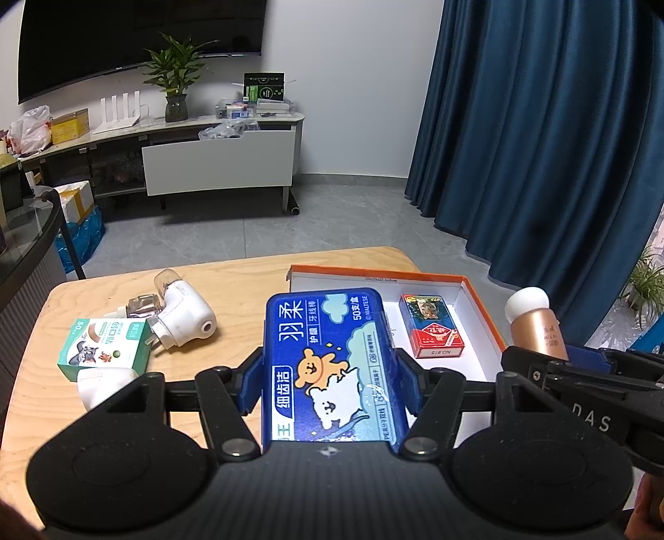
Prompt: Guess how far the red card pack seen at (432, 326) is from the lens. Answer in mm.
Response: about 343 millimeters

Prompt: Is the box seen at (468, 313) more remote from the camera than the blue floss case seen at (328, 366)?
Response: yes

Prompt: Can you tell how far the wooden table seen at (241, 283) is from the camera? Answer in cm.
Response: about 39.9 centimeters

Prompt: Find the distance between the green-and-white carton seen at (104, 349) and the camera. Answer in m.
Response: about 0.246 meters

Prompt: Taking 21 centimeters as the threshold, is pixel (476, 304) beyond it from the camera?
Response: yes

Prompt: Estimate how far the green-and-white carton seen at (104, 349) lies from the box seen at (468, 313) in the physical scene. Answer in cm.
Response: about 42.2 centimeters

